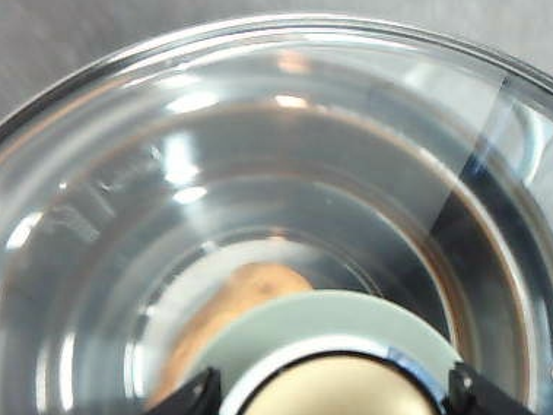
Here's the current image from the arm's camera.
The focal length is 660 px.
In this picture, how far from the camera is the surface at (155, 180) in m?
Answer:
0.231
Of the two, the surface at (213, 29) and the surface at (546, 46), which is closest to the camera?
Answer:
surface at (213, 29)
Along the viewing direction, how far away is the surface at (132, 124) in m?
Answer:
0.200
Which has the lower depth value, the surface at (137, 27) or the surface at (37, 157)?
Answer:
surface at (37, 157)
Checking: how far is the surface at (213, 29) from the surface at (132, 124) in m?
Answer:
0.040
